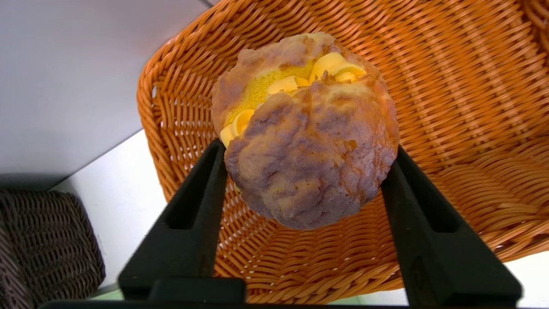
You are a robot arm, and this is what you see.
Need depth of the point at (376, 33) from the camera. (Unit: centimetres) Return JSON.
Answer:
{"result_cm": 21.6}
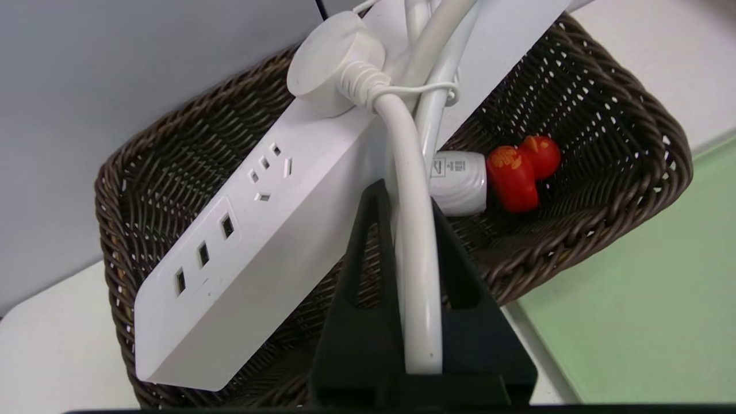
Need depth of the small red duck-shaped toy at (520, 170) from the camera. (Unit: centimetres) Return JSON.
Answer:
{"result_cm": 22.9}
